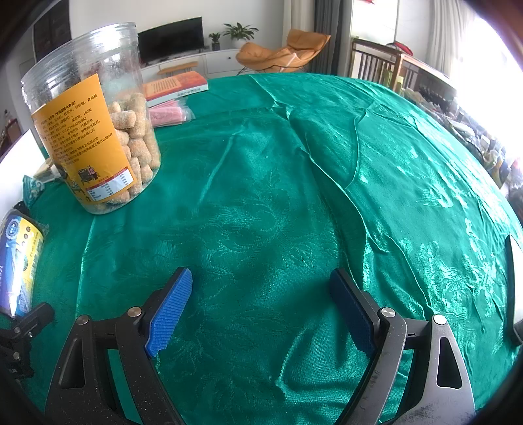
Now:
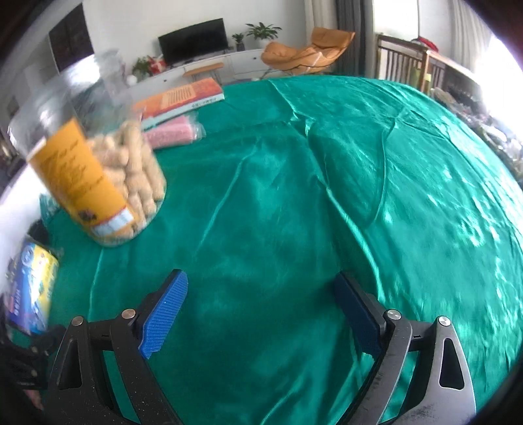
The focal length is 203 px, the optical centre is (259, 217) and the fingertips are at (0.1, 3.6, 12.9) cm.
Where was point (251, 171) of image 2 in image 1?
[241, 144]
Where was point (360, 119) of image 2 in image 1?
[334, 108]
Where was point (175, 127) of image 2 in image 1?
[166, 109]
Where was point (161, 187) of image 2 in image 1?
[158, 157]
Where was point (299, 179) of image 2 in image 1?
[285, 150]
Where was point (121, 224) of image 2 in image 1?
[120, 186]
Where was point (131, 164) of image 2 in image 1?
[137, 128]
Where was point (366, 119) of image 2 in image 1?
[340, 108]
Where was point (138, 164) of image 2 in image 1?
[142, 129]
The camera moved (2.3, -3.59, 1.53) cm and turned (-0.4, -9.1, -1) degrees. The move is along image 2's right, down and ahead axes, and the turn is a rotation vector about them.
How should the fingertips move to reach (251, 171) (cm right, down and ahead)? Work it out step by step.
Same point in image 1: (241, 144)
Lens distortion: too large to triangulate
Depth by eye ≈ 19.4 cm
Right of the camera = (x − centre x) × depth / focal length = (251 − 259) × 19.4 / 203 = -0.8 cm
Down from the camera = (y − centre y) × depth / focal length = (171 − 217) × 19.4 / 203 = -4.4 cm
Offset = (right, down, depth) − fingertips = (-0.8, -4.4, 19.4) − (0.1, 3.6, 12.9) = (-0.9, -8.0, 6.5) cm
Is that point where the fingertips would close? no
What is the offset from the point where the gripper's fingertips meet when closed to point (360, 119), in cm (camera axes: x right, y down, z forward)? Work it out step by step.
Same point in image 1: (334, 108)
Lens distortion: too large to triangulate
Depth by eye ≈ 24.4 cm
Right of the camera ≈ 14.7 cm
Down from the camera ≈ -14.3 cm
Offset = (right, down, depth) − fingertips = (14.7, -14.3, 24.4) − (0.1, 3.6, 12.9) = (14.6, -17.9, 11.5) cm
Is that point where the fingertips would close? no
